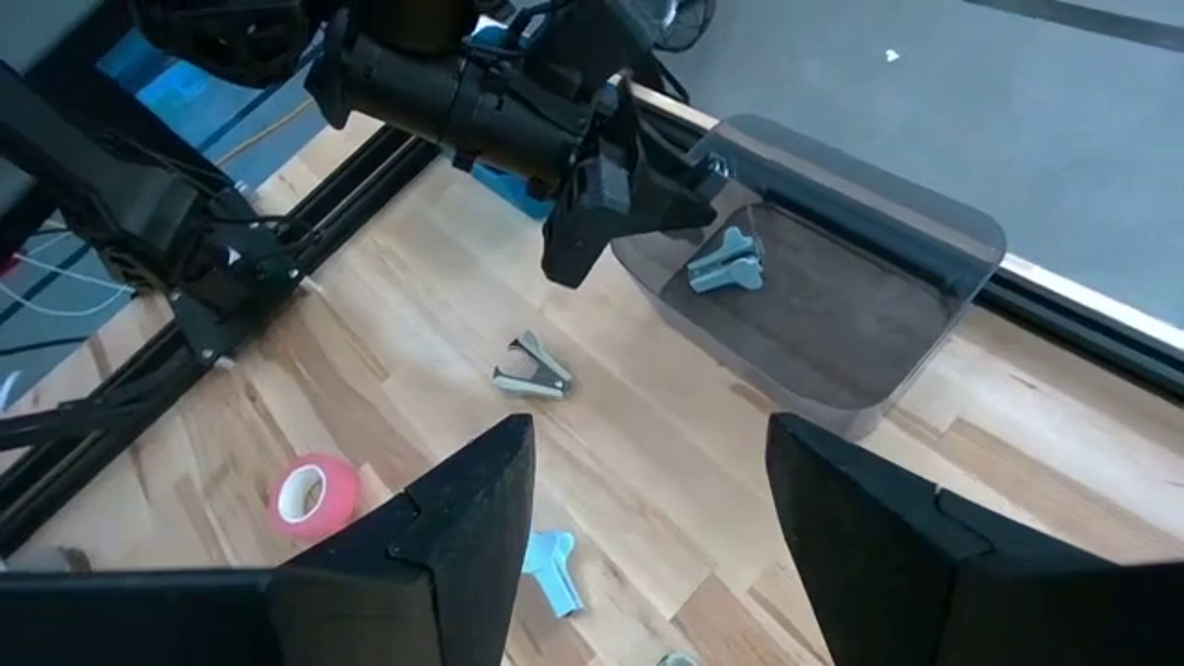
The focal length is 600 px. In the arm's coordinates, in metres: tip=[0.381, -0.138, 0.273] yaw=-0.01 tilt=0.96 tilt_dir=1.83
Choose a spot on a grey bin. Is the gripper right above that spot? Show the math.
Grey bin: pixel (881, 256)
Where the gripper would land: (805, 617)
Error right in the image ≈ 0.088 m
Error up in the image ≈ 0.221 m
Image right, in the arm's axes = (cos(yaw), sin(yaw)) = (cos(-0.01), sin(-0.01)) = (1.000, -0.010)
Image up, in the arm's axes = (-sin(yaw), cos(yaw)) = (0.010, 1.000)
Move = error right × image right + error up × image up = 0.088 × (1.000, -0.010) + 0.221 × (0.010, 1.000) = (0.090, 0.220) m
Goal = tip + move = (0.381, -0.138) + (0.090, 0.220) = (0.471, 0.082) m
Distance to move = √(0.090² + 0.220²) = 0.238 m
Lined up (within 0.02 m)? 0.238 ≥ 0.02, so no
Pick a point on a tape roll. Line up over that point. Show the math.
Tape roll: pixel (315, 496)
Where the gripper would land: (805, 617)
Error right in the image ≈ -0.347 m
Error up in the image ≈ 0.094 m
Image right, in the arm's axes = (cos(yaw), sin(yaw)) = (cos(-0.01), sin(-0.01)) = (1.000, -0.010)
Image up, in the arm's axes = (-sin(yaw), cos(yaw)) = (0.010, 1.000)
Move = error right × image right + error up × image up = -0.347 × (1.000, -0.010) + 0.094 × (0.010, 1.000) = (-0.346, 0.097) m
Goal = tip + move = (0.381, -0.138) + (-0.346, 0.097) = (0.035, -0.041) m
Distance to move = √((-0.346)² + 0.097²) = 0.359 m
Already lined up (within 0.02 m)? 0.359 ≥ 0.02, so no
